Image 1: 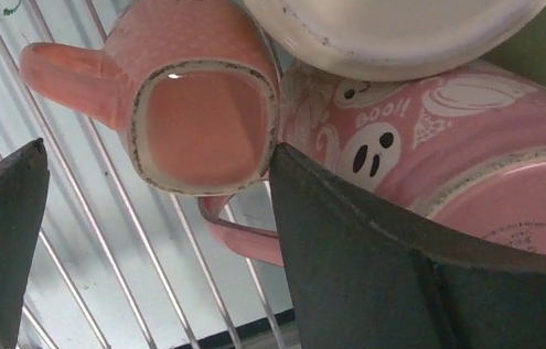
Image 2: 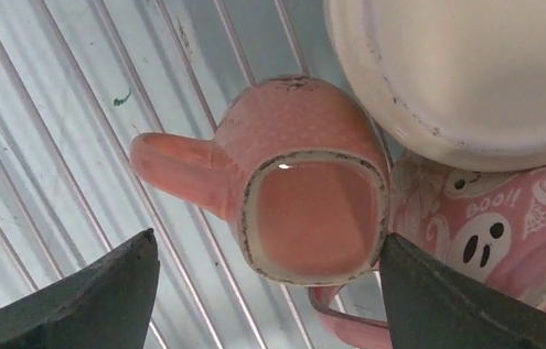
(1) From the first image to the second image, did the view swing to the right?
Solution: no
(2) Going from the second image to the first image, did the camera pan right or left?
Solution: right
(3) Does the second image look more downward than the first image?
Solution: no
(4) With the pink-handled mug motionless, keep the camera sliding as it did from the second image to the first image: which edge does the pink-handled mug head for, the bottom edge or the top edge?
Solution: the top edge
